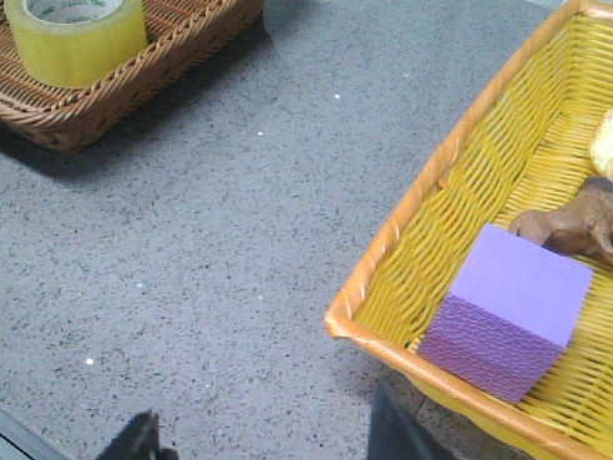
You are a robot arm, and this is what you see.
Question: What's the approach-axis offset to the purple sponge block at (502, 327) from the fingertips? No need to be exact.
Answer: Estimated 0.18m.

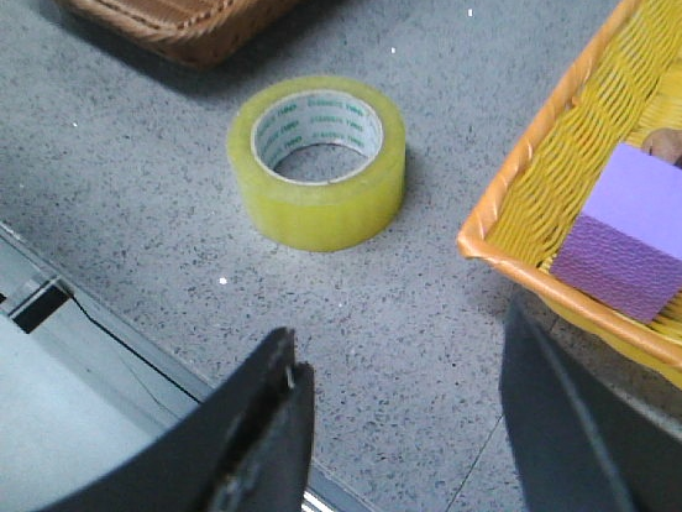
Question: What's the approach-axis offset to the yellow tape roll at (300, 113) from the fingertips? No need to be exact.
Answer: Estimated 0.30m.

